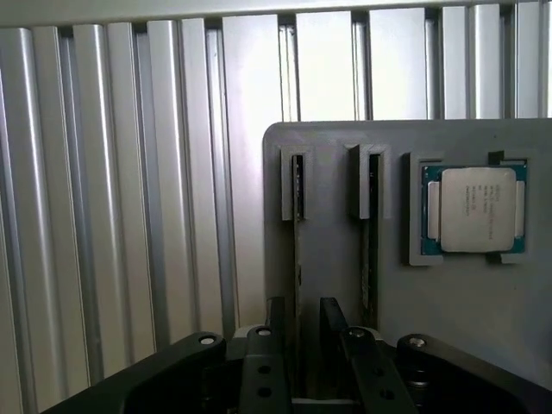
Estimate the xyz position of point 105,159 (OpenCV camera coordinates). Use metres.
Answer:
(-0.094, -0.028, 0.187)

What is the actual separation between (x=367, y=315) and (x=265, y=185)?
87 mm

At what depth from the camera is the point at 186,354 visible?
0.304ft

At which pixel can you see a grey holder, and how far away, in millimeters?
[332, 147], 180 millimeters

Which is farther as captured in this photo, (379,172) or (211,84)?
(211,84)

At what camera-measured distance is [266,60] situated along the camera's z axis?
184mm

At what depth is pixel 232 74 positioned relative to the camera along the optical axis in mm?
184

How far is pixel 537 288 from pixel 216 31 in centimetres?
22.5

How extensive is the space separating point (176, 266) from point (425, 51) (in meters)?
0.18

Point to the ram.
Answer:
(297,226)

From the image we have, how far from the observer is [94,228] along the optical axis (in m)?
0.19

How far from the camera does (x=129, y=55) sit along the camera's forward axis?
0.603 feet

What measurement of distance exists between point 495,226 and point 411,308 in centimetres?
6.0

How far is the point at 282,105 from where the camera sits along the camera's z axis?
7.32 inches

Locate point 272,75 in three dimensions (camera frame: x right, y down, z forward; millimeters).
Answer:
(-1, -74, 184)

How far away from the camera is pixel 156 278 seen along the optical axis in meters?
0.19

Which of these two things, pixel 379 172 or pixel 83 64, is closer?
pixel 379 172

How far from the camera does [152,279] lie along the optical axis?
191 mm
